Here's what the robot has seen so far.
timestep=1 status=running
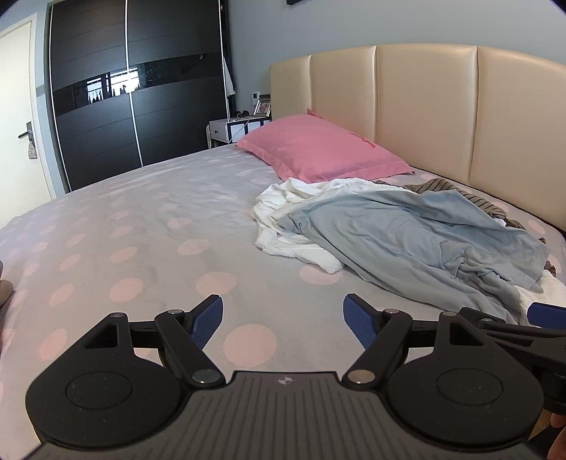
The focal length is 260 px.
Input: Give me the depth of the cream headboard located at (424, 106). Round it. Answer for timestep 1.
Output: I'd estimate 86 cm.
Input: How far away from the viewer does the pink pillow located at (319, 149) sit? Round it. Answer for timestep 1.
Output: Roughly 94 cm.
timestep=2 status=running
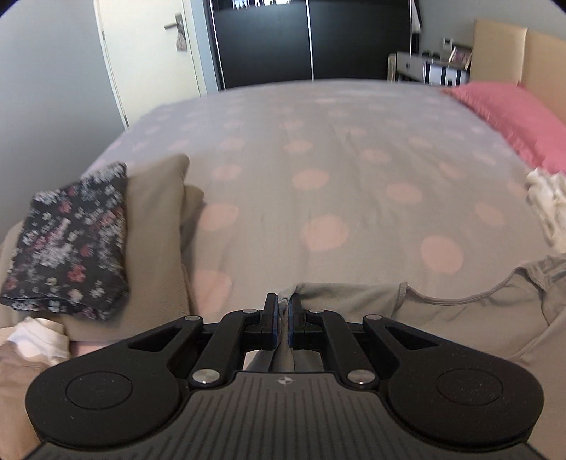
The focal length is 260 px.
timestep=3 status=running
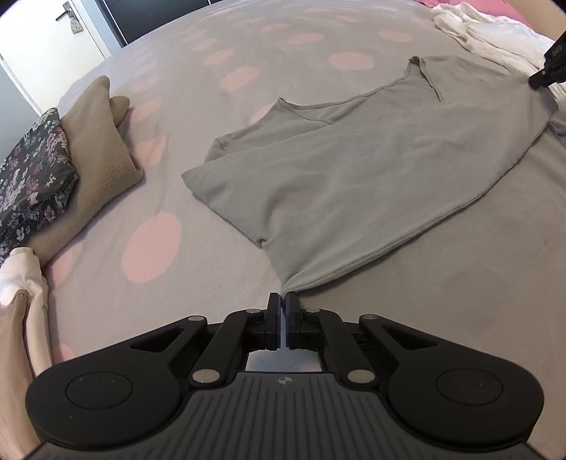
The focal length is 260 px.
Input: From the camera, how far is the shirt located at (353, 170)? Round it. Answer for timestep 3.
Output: Roughly 22 cm from the viewpoint.
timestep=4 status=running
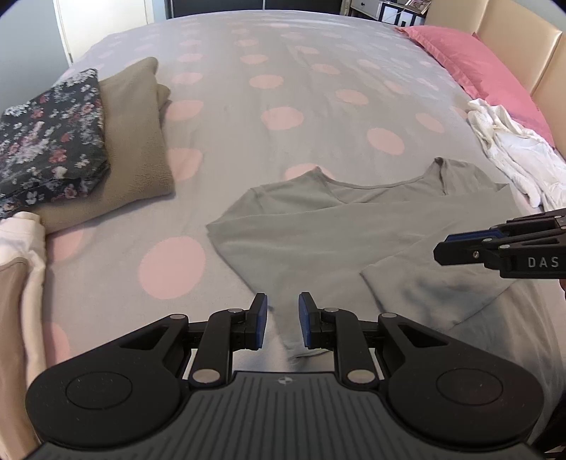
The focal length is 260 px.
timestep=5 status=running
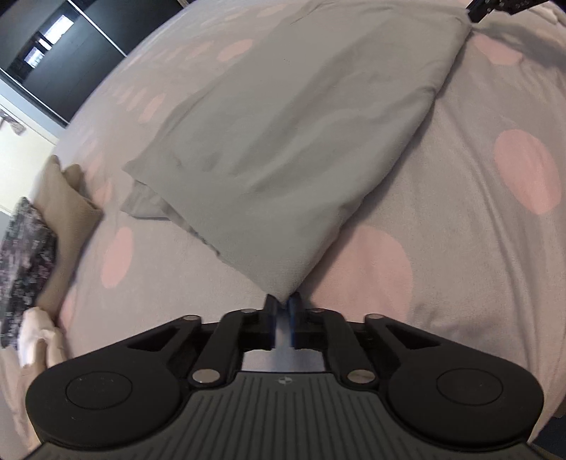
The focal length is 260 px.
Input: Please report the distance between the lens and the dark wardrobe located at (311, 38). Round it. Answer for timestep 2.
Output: That's 179 cm.
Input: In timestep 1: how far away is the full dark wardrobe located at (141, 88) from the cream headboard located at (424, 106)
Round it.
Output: Around 234 cm.
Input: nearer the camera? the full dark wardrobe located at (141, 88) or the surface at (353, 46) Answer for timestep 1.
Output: The surface at (353, 46), by the look of it.
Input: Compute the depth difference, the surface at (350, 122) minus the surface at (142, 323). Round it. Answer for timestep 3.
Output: Depth difference is 6 cm.
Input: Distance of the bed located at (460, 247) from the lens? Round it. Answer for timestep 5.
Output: About 14 cm.
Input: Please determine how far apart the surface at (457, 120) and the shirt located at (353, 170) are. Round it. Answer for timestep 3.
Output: Straight line: 16 cm.
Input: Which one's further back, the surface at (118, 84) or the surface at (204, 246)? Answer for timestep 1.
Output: It would be the surface at (118, 84).
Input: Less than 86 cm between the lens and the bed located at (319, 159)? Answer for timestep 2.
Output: Yes.
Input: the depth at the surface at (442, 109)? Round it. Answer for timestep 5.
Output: I'd say 18 cm.
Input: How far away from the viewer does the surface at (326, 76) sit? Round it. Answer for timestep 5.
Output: Around 23 cm.
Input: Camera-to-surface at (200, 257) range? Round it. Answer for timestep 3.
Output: That's 22 cm.
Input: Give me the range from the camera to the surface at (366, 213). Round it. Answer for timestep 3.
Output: The camera is 20 cm from the surface at (366, 213).
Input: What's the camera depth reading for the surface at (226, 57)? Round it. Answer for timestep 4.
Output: Roughly 57 cm from the viewpoint.
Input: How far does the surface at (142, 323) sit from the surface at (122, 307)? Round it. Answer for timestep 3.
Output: Just about 3 cm.
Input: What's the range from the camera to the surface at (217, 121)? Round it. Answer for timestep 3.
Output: About 31 cm.
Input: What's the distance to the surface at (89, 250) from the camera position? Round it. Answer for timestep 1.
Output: Roughly 58 cm.
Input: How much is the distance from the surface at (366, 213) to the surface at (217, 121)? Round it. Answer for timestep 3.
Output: It comes to 23 cm.
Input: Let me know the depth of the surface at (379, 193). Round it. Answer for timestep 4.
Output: Somewhere near 34 cm.
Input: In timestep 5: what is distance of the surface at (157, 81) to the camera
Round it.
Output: The camera is 48 cm from the surface at (157, 81).
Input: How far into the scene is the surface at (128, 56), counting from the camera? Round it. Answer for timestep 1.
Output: That's 169 cm.
